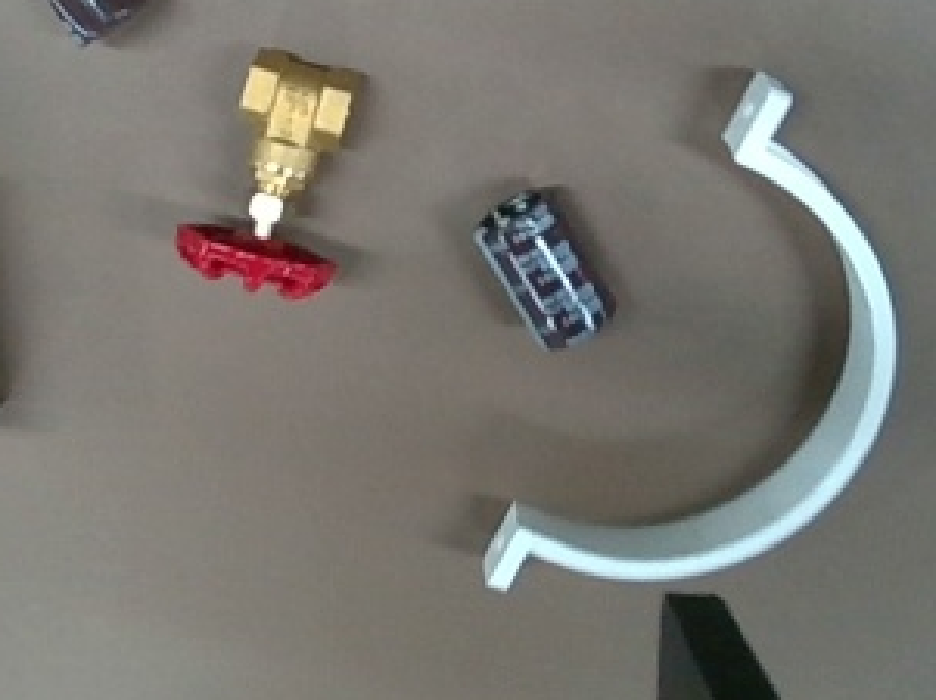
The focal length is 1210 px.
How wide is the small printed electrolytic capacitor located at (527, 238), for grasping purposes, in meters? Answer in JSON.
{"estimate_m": 0.028}

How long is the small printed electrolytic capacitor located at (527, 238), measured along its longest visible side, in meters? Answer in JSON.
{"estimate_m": 0.051}

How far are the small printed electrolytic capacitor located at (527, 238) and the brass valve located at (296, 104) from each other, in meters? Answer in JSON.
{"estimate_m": 0.084}

